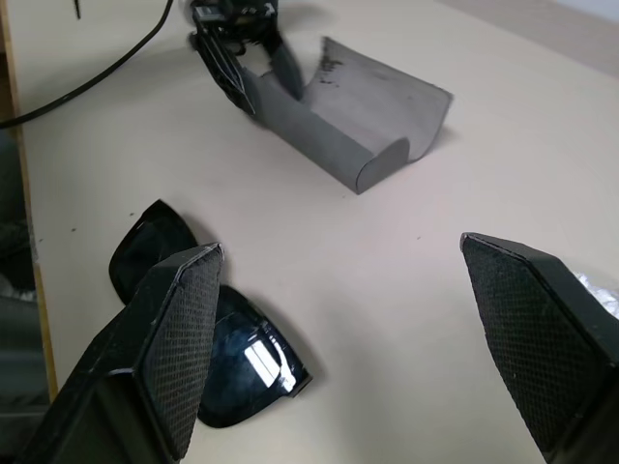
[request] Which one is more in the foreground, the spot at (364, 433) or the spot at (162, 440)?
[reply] The spot at (162, 440).
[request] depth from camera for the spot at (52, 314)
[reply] About 20.7 centimetres.
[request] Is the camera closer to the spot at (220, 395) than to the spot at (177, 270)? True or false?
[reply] False.
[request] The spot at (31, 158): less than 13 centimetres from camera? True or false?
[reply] False.
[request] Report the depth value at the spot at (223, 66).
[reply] About 30.3 centimetres.
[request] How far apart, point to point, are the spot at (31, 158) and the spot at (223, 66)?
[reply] About 16.6 centimetres.
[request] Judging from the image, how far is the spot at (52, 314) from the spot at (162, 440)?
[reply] About 18.3 centimetres.
